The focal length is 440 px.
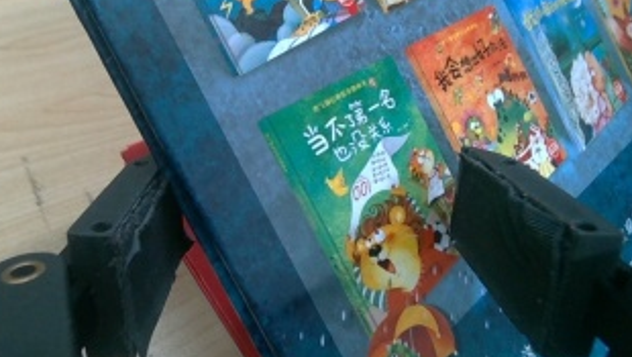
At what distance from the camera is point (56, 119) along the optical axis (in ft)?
0.709

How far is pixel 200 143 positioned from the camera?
0.073m

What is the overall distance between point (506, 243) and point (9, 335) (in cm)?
7.6

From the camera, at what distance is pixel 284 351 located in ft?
0.253

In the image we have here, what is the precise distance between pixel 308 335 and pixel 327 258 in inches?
0.55

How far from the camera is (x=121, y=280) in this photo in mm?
65

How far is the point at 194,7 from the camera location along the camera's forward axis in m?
0.075

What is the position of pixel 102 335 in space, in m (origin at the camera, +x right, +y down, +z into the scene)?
(-0.034, 0.025, 0.068)

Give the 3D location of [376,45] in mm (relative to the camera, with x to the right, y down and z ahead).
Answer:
(13, -28, 94)

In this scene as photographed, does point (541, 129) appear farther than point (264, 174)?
Yes

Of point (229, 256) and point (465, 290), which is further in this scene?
point (465, 290)

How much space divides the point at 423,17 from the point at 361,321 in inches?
2.64

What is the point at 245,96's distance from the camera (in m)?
0.078

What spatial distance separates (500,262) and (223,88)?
2.28 inches

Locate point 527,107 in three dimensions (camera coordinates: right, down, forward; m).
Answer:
(0.054, -0.019, 0.119)

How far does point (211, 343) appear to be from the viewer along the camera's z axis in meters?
0.183

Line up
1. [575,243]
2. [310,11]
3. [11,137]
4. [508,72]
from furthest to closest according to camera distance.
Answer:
[11,137] → [508,72] → [310,11] → [575,243]

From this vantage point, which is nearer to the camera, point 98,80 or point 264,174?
point 264,174

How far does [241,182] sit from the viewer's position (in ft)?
0.251

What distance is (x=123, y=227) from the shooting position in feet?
0.215

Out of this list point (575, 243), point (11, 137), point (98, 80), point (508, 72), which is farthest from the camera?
point (98, 80)

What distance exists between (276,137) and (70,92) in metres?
0.198

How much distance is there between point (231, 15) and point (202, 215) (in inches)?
1.44
